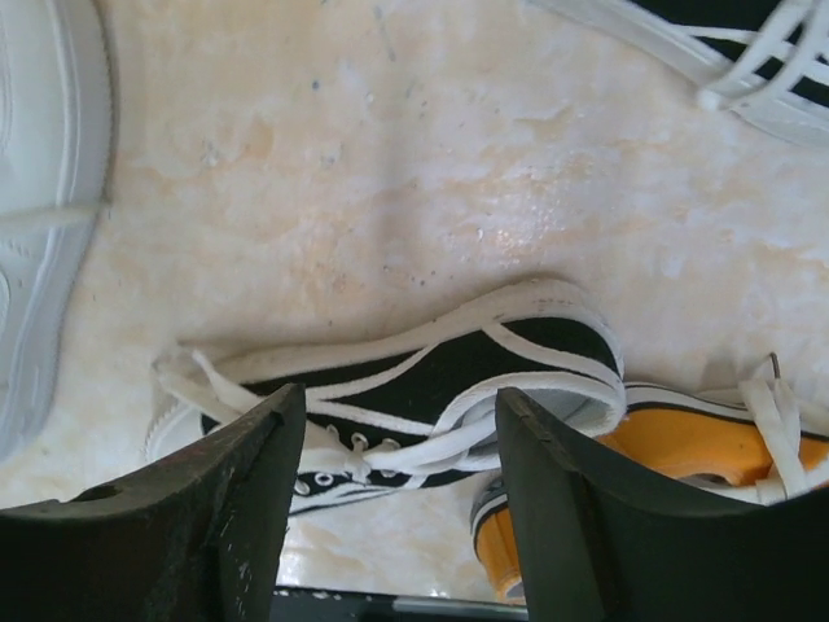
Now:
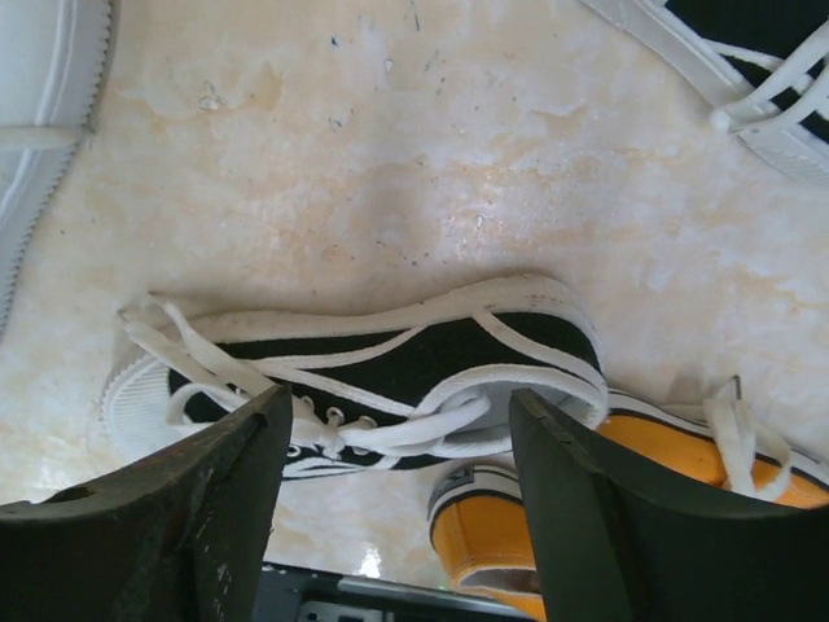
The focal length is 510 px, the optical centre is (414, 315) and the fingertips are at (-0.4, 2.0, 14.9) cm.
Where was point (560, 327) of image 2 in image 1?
[569, 329]
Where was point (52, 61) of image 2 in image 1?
[64, 146]
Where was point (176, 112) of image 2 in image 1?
[181, 172]
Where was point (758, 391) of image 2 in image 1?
[799, 367]
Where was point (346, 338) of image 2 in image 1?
[362, 365]
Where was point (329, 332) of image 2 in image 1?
[346, 360]
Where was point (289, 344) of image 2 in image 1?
[309, 376]
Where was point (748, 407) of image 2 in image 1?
[788, 385]
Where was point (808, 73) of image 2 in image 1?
[787, 40]
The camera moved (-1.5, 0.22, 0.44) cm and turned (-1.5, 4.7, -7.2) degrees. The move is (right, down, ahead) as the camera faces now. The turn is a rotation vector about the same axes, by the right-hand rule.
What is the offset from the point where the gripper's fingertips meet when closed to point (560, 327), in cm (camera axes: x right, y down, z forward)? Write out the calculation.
In image 1: (569, 329)
Lens distortion: small
Without the rotation = (569, 329) rotated by (1.5, -4.7, 7.2) degrees = (522, 332)
Disparity in x = 522 − 560 = -38 px
Pixels from centre = 522 − 414 = 108 px
Depth = (focal length × move right − pixels from centre × move ahead) / disparity = (510 × (-1.5) − 108 × 0.44) / (-38) = (-765 − 47.52) / (-38) = -812.52 / (-38) = 21.4 cm
Right of the camera = (x − centre x) × depth / focal length = (560 − 414) × 21.4 / 510 = 6.1 cm
Down from the camera = (y − centre y) × depth / focal length = (327 − 315) × 21.4 / 510 = 0.5 cm
Offset = (right, down, depth) − fingertips = (6.1, 0.5, 21.4) − (-0.4, 2.0, 14.9) = (6.5, -1.5, 6.5) cm
Is that point where the fingertips would close? no
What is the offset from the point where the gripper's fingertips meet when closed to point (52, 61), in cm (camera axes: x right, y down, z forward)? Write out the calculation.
In image 1: (64, 146)
Lens distortion: small
Without the rotation = (64, 146) rotated by (1.5, -4.7, 7.2) degrees = (22, 72)
Disparity in x = 22 − 52 = -30 px
Pixels from centre = 22 − 414 = -392 px
Depth = (focal length × move right − pixels from centre × move ahead) / disparity = (510 × (-1.5) − (-392) × 0.44) / (-30) = (-765 − (-172.48)) / (-30) = -592.52 / (-30) = 19.8 cm
Right of the camera ≈ -14.3 cm
Down from the camera ≈ -10.0 cm
Offset = (right, down, depth) − fingertips = (-14.3, -10.0, 19.8) − (-0.4, 2.0, 14.9) = (-13.9, -12.0, 4.9) cm
Is that point where the fingertips would close? no
